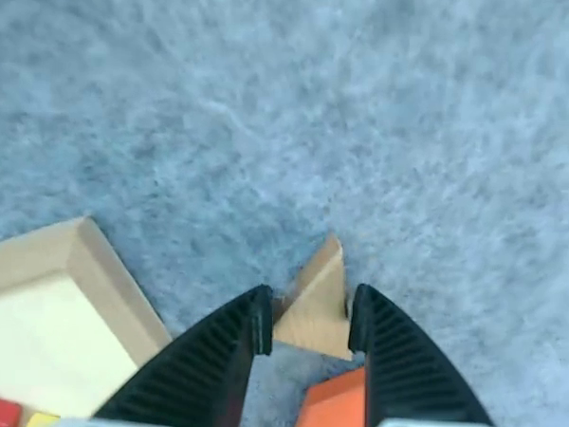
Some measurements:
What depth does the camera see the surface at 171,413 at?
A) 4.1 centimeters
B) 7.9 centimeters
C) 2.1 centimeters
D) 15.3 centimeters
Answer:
B) 7.9 centimeters
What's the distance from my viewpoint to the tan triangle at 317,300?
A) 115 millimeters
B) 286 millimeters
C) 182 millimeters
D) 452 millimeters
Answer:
A) 115 millimeters
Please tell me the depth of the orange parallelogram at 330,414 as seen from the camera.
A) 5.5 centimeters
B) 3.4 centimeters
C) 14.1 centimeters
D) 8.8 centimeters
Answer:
C) 14.1 centimeters
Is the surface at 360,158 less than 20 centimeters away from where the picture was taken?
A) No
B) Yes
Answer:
B) Yes
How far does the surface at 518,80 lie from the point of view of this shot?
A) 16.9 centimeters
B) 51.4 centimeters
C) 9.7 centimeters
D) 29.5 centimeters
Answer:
C) 9.7 centimeters
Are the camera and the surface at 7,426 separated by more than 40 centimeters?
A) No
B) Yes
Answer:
A) No
